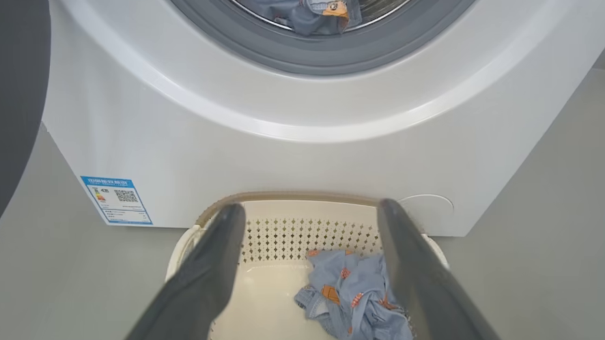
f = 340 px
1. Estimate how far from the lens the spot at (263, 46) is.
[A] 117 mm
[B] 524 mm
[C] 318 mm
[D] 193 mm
[C] 318 mm
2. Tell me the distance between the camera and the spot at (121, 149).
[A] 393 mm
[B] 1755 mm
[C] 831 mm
[A] 393 mm
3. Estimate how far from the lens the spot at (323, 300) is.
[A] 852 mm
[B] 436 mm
[B] 436 mm
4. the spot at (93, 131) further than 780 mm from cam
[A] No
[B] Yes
[A] No
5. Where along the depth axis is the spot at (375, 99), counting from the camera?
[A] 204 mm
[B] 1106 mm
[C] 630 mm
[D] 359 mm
[D] 359 mm
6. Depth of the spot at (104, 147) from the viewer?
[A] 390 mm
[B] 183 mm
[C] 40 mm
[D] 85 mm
[A] 390 mm
